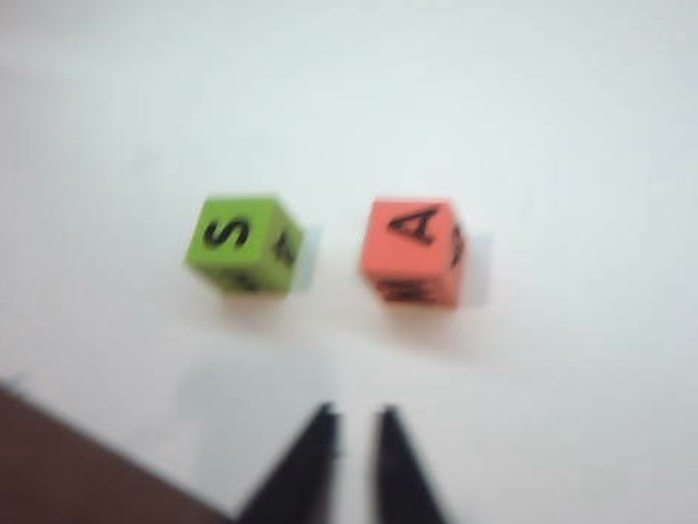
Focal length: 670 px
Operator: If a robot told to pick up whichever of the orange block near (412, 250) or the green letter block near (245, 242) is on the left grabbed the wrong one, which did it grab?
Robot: the orange block
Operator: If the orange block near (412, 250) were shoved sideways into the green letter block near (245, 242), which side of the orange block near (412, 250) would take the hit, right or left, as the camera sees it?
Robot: left
